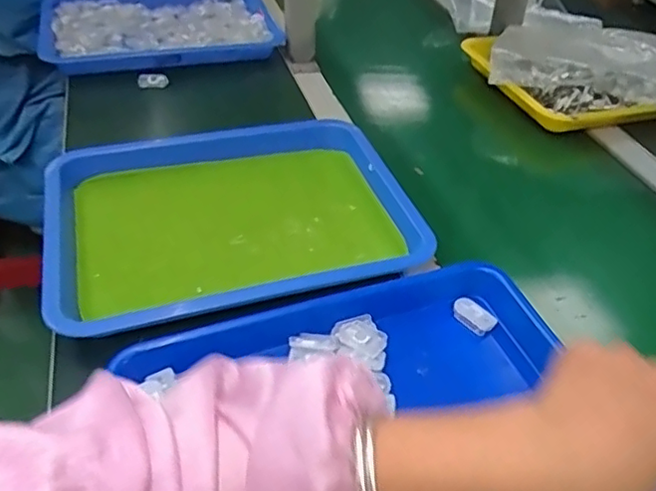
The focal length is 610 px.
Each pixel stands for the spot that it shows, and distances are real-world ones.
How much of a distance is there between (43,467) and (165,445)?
0.050 meters

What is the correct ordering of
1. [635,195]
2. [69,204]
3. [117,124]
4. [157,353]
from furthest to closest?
[117,124], [635,195], [69,204], [157,353]

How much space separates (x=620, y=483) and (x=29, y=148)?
116.6 centimetres

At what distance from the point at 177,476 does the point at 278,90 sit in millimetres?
726

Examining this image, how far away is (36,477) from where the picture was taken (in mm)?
227

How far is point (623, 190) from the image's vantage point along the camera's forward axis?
2.582ft

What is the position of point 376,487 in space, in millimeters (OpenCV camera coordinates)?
(21, 106, 264)

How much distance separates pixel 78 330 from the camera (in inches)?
18.29

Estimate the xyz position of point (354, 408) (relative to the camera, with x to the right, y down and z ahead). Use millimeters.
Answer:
(12, 74, 278)

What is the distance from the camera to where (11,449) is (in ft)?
0.765

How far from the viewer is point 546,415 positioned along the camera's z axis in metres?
0.268

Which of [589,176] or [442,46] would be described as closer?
[589,176]

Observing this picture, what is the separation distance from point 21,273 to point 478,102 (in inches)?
42.32

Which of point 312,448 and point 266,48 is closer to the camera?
point 312,448

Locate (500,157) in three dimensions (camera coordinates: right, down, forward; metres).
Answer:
(0.248, -0.127, 0.862)

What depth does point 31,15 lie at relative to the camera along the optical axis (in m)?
1.003

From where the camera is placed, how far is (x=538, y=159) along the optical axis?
83.0cm

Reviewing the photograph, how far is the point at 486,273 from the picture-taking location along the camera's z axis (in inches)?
20.48

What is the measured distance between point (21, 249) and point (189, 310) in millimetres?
1212

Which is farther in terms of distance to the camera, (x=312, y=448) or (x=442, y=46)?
(x=442, y=46)

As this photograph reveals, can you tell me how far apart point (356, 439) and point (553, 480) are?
0.291 ft

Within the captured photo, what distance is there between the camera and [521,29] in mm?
925

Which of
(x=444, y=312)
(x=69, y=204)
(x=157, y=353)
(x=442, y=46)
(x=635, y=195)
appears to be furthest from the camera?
(x=442, y=46)
